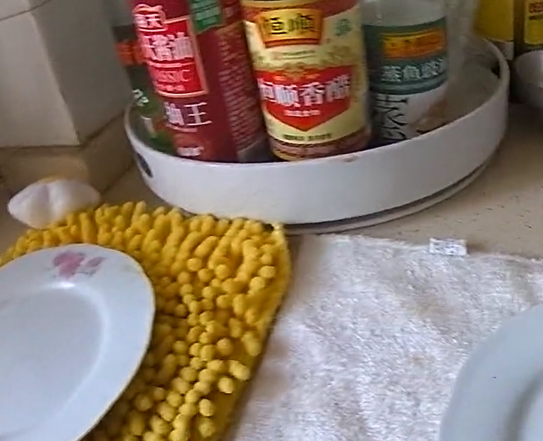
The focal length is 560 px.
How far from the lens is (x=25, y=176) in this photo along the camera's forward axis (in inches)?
19.65

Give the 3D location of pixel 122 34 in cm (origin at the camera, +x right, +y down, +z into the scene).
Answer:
(-10.4, -13.2, 37.3)

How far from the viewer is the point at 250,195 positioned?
0.349 metres

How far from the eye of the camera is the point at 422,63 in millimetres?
334

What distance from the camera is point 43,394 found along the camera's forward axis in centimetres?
27.9

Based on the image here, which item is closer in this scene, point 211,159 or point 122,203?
point 211,159

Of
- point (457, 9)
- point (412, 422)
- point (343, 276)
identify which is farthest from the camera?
point (457, 9)

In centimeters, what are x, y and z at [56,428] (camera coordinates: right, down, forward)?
(-10.8, 9.6, 25.2)

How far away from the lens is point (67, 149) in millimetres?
472

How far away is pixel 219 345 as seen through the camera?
280 millimetres

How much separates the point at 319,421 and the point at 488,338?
8.8cm

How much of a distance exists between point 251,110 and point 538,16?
273 millimetres

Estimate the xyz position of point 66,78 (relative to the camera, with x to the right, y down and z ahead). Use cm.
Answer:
(-17.0, -12.3, 44.4)

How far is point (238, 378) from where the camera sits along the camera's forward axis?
10.48 inches

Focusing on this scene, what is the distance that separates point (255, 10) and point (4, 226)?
1.026ft

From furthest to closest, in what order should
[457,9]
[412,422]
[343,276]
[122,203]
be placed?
1. [122,203]
2. [457,9]
3. [343,276]
4. [412,422]

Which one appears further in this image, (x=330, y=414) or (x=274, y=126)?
(x=274, y=126)

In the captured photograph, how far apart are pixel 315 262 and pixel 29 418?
185mm

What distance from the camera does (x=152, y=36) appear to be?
0.310m

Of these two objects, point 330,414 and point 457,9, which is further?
point 457,9

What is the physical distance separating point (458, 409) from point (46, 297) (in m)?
0.259

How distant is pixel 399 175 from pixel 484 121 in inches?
3.04

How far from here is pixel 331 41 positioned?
29.6cm
